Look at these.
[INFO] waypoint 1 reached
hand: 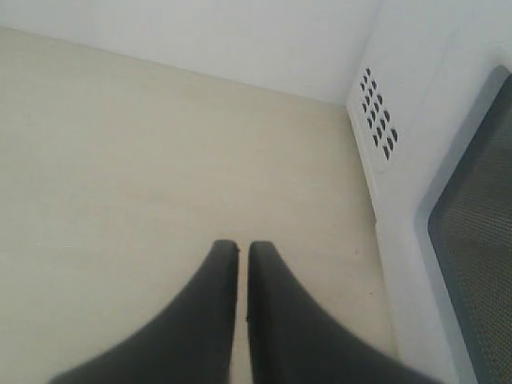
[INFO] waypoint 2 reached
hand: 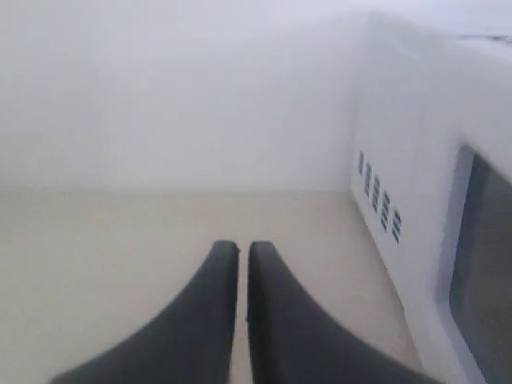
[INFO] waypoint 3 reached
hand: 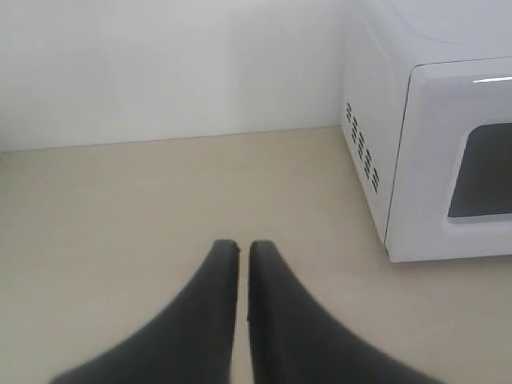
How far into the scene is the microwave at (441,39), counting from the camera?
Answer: roughly 0.442 meters
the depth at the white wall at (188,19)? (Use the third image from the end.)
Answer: roughly 0.603 meters
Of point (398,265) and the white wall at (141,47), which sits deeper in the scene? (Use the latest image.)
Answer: the white wall at (141,47)
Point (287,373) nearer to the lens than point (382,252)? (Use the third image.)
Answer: yes
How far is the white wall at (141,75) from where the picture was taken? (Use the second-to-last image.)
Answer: roughly 0.616 meters
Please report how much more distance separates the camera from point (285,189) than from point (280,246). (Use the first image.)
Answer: roughly 0.070 meters
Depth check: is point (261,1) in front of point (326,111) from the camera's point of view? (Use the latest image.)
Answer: yes
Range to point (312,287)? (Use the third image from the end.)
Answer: roughly 0.373 meters
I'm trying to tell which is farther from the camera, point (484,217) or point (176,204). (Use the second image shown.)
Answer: point (176,204)
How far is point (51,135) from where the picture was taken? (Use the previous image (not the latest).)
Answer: roughly 0.656 meters
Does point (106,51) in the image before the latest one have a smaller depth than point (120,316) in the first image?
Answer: no
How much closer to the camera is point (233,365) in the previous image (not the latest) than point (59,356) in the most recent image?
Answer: 0.101 meters
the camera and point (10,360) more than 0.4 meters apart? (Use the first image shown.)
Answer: no
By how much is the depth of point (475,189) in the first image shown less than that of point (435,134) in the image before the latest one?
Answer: 0.050 meters
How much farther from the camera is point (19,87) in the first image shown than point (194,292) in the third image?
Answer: 0.429 meters
